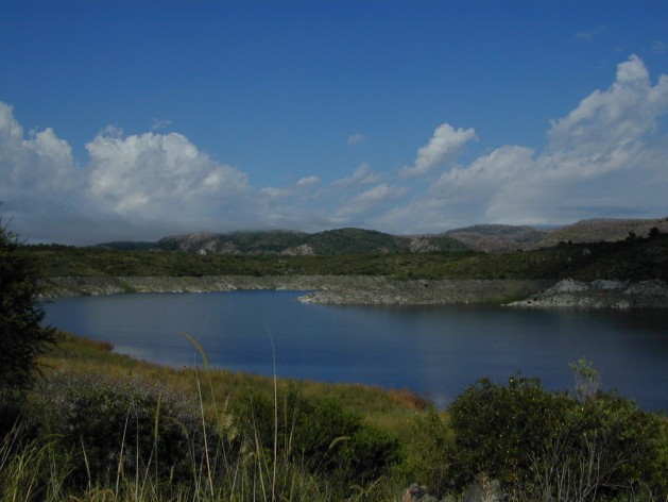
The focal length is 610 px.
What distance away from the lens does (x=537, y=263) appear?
63.1m

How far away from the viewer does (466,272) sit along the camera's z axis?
6407 cm

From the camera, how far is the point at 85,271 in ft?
237

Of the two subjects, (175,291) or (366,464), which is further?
(175,291)

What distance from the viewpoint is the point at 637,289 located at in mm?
52366

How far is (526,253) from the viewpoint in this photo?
67518mm

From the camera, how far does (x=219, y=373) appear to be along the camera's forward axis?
17512 mm

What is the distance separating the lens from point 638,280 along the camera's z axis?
53.3 metres

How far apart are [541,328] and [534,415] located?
33.8m

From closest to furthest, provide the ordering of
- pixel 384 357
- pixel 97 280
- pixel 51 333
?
pixel 51 333 → pixel 384 357 → pixel 97 280

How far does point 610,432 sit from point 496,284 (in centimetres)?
5596

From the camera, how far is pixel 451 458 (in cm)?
686

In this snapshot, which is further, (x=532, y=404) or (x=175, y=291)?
(x=175, y=291)

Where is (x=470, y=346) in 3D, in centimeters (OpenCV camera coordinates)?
(686, 476, 3043)

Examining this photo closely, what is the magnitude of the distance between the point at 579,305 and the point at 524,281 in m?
8.22

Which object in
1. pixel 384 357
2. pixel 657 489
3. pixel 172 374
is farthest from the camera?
pixel 384 357

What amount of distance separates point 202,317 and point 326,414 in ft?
120

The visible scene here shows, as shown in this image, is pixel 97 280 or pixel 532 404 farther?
pixel 97 280

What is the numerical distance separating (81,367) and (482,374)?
14.4 m

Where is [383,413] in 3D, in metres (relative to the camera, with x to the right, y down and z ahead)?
(1.15, 3.72, 13.94)

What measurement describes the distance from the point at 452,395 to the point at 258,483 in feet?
51.2

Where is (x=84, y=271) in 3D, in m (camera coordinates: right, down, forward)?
(-29.58, 2.46, 71.97)

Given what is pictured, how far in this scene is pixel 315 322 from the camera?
42.1m
